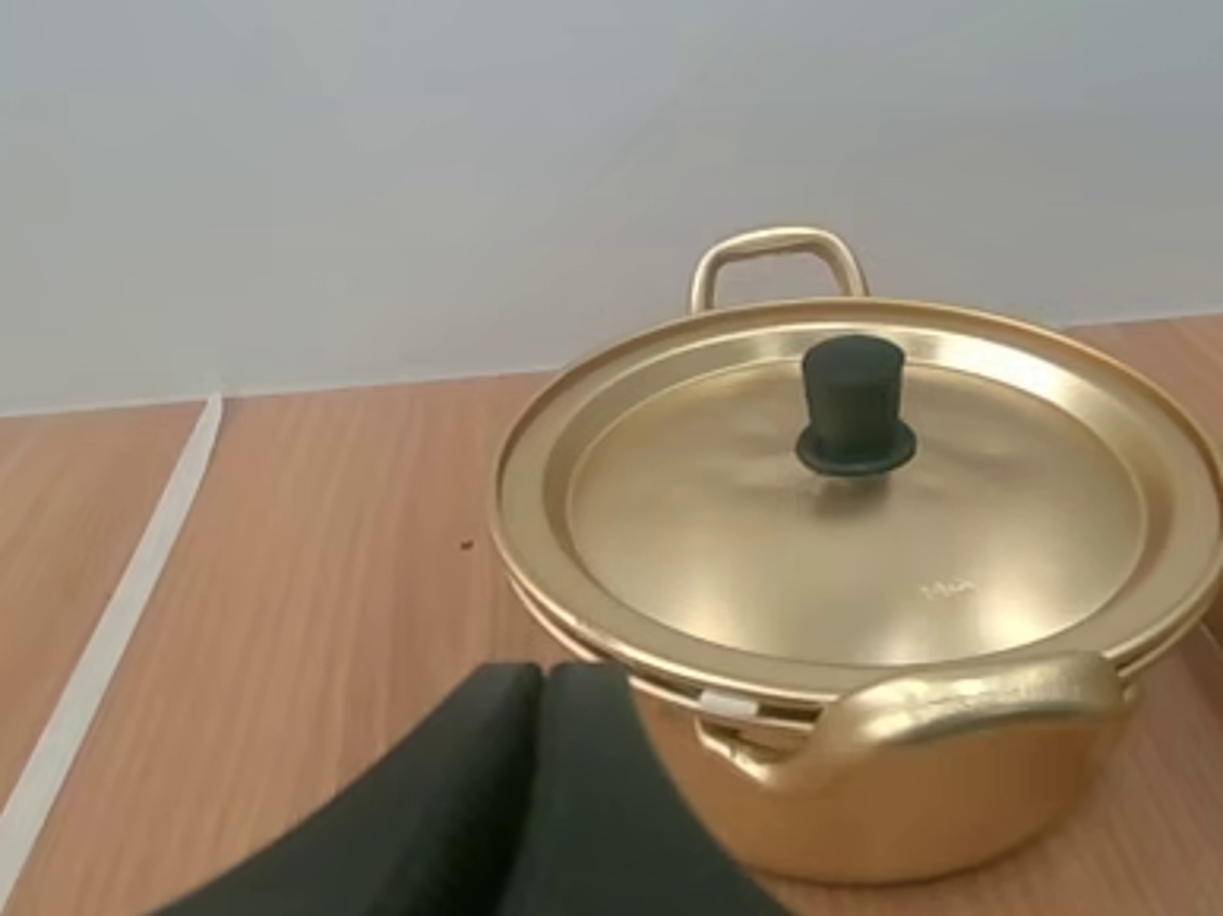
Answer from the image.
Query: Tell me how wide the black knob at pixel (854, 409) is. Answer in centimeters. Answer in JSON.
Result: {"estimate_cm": 2.1}
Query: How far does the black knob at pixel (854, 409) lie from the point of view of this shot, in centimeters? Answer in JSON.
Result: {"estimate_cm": 27.6}
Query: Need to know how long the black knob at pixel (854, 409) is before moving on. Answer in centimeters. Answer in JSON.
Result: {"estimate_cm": 3.3}
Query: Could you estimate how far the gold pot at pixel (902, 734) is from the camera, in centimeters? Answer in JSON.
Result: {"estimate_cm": 19.9}
